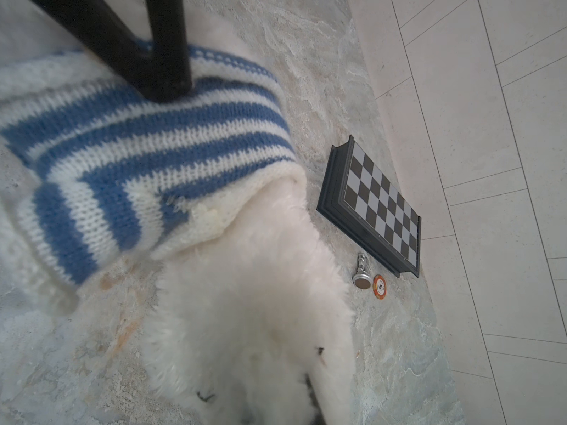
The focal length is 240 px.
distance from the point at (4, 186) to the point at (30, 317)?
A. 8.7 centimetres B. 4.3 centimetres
A.
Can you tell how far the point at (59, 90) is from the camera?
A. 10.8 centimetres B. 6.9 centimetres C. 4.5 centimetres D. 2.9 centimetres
B.
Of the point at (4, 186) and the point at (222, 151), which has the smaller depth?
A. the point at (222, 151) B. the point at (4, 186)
A.
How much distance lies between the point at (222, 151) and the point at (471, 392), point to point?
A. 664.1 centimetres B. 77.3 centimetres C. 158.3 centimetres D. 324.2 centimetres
B.
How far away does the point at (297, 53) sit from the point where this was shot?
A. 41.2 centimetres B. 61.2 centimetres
A.
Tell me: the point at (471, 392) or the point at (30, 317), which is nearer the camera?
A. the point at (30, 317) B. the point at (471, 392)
A.
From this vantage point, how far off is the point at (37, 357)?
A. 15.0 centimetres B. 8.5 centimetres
A.
